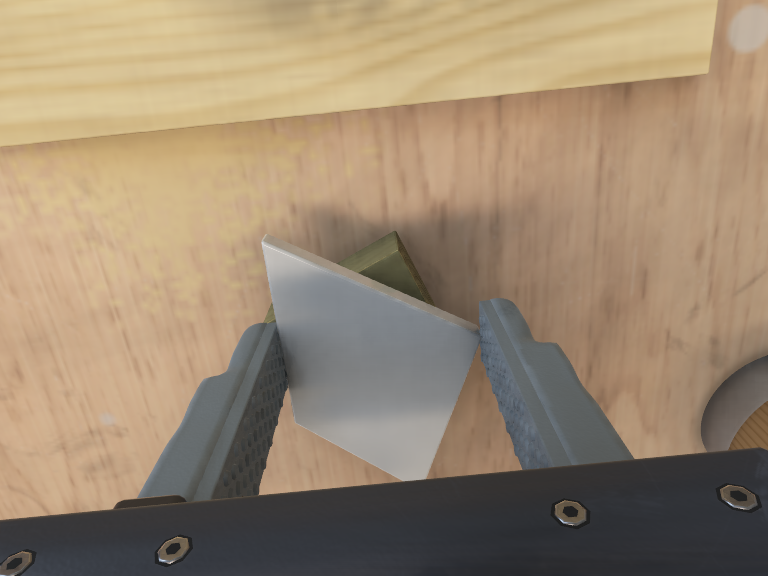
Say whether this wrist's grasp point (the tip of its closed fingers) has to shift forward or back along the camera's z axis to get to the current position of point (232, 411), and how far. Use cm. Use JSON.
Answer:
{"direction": "back", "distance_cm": 4.5}

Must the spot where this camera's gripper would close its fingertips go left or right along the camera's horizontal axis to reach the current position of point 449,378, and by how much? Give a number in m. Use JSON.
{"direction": "right", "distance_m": 0.021}

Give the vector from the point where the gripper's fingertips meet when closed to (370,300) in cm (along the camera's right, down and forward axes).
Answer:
(-0.3, -1.2, -1.2)

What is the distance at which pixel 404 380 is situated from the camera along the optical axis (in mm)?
162

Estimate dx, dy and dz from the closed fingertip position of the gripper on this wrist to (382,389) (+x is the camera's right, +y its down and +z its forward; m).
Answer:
(0.000, 0.015, 0.000)

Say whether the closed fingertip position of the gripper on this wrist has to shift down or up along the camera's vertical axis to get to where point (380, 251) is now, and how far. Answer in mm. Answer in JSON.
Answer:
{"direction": "up", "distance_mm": 28}

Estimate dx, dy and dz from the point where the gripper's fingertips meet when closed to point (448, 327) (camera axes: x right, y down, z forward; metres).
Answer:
(0.020, -0.004, -0.008)

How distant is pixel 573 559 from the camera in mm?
60

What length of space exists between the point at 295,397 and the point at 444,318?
0.171 feet

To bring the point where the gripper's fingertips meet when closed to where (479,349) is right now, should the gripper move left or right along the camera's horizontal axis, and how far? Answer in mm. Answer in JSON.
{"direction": "right", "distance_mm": 37}

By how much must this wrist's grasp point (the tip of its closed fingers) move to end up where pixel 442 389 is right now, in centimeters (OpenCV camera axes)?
(1.9, 1.5, 0.0)

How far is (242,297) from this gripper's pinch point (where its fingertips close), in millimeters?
59

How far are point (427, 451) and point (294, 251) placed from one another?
7.8 cm

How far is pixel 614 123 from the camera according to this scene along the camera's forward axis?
0.171 meters

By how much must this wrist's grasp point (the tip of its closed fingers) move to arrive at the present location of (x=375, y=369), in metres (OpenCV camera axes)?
(-0.002, 0.009, -0.003)

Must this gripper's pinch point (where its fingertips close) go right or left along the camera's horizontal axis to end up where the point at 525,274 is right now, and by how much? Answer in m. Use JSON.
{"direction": "right", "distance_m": 0.052}

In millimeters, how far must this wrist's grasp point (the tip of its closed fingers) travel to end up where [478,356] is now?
56

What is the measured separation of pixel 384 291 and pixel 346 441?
53mm

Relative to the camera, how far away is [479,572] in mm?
60

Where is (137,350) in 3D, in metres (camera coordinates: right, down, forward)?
(-0.093, 0.023, 0.199)
